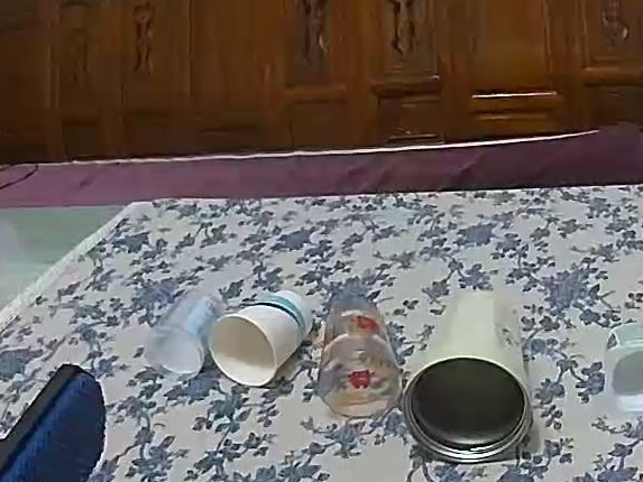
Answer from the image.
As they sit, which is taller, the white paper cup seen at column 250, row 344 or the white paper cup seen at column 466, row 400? the white paper cup seen at column 466, row 400
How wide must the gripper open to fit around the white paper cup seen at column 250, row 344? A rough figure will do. 6 cm
